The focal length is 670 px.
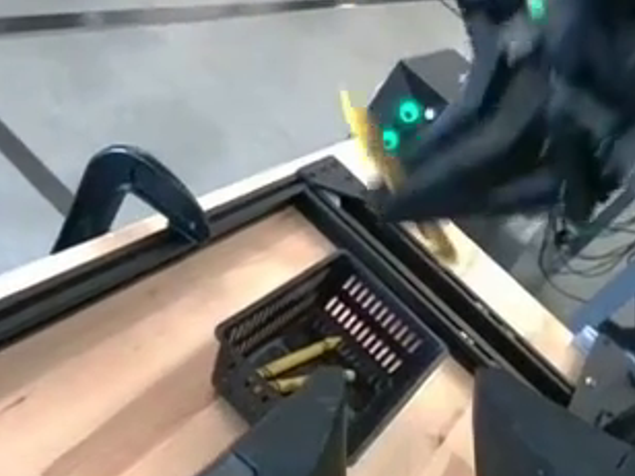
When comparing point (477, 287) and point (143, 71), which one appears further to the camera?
point (143, 71)

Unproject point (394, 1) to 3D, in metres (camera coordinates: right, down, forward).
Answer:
(0.492, -1.485, 4.289)

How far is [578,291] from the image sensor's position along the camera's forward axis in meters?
2.537

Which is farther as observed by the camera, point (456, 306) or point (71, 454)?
point (456, 306)

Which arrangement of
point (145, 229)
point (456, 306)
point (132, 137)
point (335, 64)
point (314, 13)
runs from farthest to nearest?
1. point (314, 13)
2. point (335, 64)
3. point (132, 137)
4. point (456, 306)
5. point (145, 229)

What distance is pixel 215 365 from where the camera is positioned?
0.413 meters

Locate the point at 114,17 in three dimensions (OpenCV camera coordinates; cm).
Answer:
(-71.6, -77.7, 246.5)

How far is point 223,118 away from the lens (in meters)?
2.334

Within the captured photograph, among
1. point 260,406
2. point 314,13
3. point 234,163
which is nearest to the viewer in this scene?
point 260,406

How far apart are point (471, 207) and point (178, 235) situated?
0.286 metres

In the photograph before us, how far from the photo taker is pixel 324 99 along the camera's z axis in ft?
9.240

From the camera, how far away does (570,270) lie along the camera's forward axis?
2.625 meters

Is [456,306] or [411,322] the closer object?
[411,322]

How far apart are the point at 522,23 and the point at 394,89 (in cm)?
194.9

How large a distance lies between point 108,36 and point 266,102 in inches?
23.13

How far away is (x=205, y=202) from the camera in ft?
1.739

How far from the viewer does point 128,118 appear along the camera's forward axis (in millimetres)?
2079

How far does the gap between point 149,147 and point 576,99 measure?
1890mm

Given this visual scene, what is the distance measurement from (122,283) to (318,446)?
0.393 meters

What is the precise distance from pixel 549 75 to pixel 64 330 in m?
0.310

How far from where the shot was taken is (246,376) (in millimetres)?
396

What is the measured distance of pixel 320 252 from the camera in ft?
1.920

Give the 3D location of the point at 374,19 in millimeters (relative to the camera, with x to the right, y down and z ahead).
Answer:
(323, -1217, 3816)
